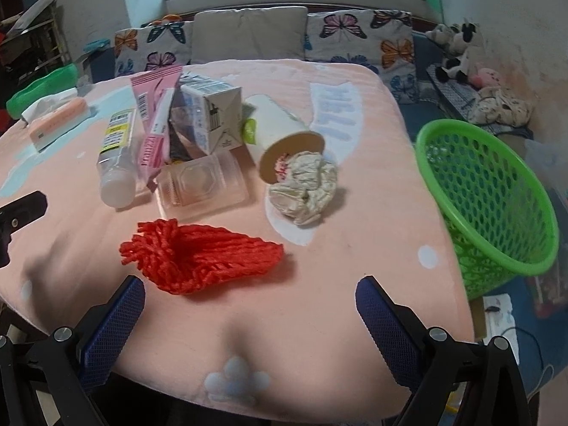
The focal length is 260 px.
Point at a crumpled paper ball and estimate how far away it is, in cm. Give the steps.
Position in the image: (306, 187)
Opposite edges: (283, 215), (323, 157)
Size in pixels = sqrt((323 - 283)^2 + (215 - 157)^2) = 70 px
Physical size: about 6.1 cm
Distance from the camera = focal length * physical size / size in pixels = 260 * 6.1 / 70 = 22.7 cm
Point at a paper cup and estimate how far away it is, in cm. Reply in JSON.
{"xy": [282, 132], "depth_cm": 22.0}
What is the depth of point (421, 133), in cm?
28.6
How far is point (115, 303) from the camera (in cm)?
8.4
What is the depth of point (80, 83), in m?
1.466
